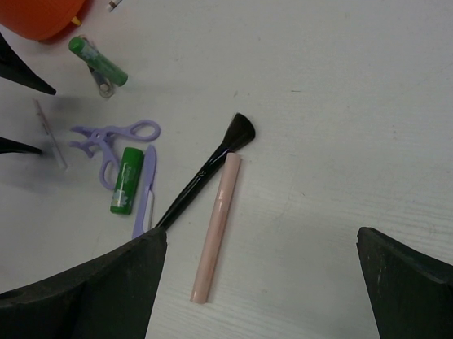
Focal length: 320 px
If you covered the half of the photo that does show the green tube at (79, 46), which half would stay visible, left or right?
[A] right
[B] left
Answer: A
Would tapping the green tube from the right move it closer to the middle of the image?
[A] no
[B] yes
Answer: A
